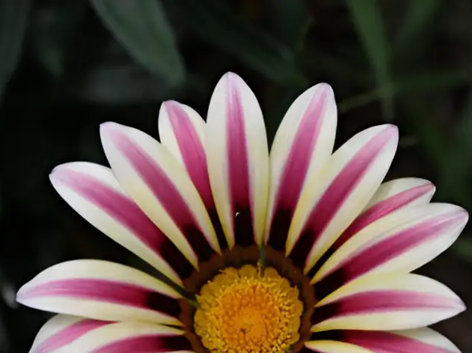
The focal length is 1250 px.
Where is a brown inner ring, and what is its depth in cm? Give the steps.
Position in the image: (239, 262)
Edges: (181, 314), (311, 285)
Span in pixels = sqrt((311 - 181)^2 + (314 - 285)^2) = 133 px
Physical span: about 2.5 cm
Depth = focal length * physical span / span in pixels = 1250 * 2.5 / 133 = 23.5 cm
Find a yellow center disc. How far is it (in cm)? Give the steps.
Position in the image: (248, 317)
Edges: (194, 326), (302, 309)
Span in pixels = sqrt((302 - 194)^2 + (326 - 309)^2) = 109 px
Physical span: about 2.0 cm
Depth = focal length * physical span / span in pixels = 1250 * 2.0 / 109 = 22.9 cm
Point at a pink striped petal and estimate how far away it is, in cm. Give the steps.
Position in the image: (239, 160)
Edges: (230, 73), (246, 244)
Span in pixels = sqrt((246 - 230)^2 + (244 - 73)^2) = 172 px
Physical span: about 3.0 cm
Depth = focal length * physical span / span in pixels = 1250 * 3.0 / 172 = 21.8 cm
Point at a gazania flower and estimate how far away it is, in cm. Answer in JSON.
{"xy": [247, 290], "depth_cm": 23.0}
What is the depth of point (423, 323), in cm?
20.4
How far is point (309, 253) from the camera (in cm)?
22.6
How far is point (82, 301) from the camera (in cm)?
20.9
